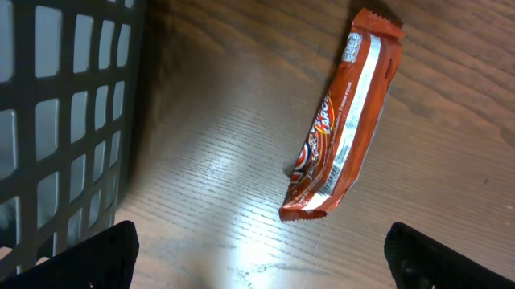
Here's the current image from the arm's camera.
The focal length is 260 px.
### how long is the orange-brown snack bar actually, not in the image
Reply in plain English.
End to end, the orange-brown snack bar spans about 6.5 inches.

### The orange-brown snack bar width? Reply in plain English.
The orange-brown snack bar is roughly 1.8 inches across.

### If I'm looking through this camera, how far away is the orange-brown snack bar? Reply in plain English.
The camera sees the orange-brown snack bar at a depth of 7.6 inches.

